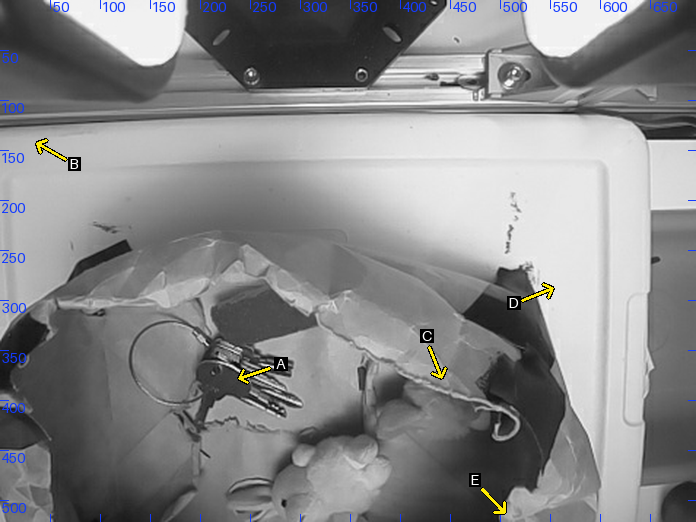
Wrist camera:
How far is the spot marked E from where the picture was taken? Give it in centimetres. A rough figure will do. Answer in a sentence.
The picture puts the spot marked E at a depth of 19 cm.

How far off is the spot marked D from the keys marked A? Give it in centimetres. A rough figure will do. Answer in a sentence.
Between the keys marked A and the spot marked D, the distance is 19 cm.

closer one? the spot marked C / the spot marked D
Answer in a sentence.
The spot marked C and the spot marked D differ in depth, and the closer of them is the spot marked C.

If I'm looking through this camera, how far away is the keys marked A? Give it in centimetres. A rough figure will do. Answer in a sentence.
The keys marked A sits 29 cm from the camera.

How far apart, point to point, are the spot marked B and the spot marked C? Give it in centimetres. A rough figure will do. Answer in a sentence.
The spot marked C lies at a distance from the spot marked B of about 27 cm.

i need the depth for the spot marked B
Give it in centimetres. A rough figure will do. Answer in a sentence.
Along the camera's viewing axis, the spot marked B is 28 cm out.

